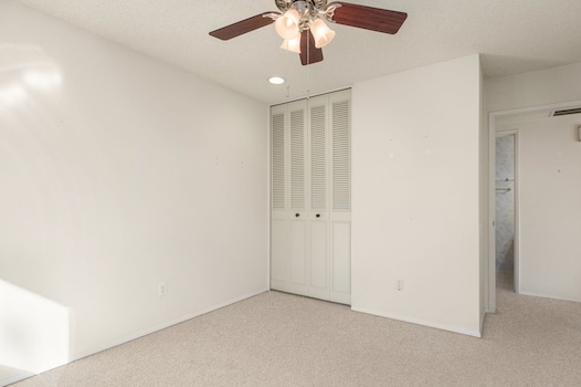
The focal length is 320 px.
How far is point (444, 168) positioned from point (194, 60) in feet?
7.97

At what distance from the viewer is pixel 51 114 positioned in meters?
2.32

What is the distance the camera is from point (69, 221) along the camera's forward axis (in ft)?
7.83

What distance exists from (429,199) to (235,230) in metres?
2.12

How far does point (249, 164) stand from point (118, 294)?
6.35 feet

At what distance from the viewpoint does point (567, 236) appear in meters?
3.55

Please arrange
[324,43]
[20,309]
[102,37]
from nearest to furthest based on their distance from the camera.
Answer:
[324,43]
[20,309]
[102,37]

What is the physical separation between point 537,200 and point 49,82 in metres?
4.95

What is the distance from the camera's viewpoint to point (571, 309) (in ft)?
10.4

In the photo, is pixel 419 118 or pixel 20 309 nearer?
pixel 20 309

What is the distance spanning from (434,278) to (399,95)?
1.75 meters

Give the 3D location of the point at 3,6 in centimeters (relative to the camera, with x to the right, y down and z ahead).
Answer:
(-177, -116, 214)

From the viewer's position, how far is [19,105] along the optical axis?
2.19 metres

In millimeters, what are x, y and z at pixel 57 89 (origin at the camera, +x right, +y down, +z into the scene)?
(-1603, -721, 2359)

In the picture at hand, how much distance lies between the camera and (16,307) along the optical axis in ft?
6.96

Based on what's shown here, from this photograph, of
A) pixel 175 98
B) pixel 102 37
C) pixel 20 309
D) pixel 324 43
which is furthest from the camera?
pixel 175 98

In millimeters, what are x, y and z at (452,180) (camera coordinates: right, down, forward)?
(1441, -110, 2740)

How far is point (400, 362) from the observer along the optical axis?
218 centimetres

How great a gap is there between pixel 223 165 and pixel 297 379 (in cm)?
231

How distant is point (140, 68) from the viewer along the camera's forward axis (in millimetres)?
2833

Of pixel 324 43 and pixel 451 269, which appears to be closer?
pixel 324 43

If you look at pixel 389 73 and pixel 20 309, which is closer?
pixel 20 309

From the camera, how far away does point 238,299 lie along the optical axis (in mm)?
3692
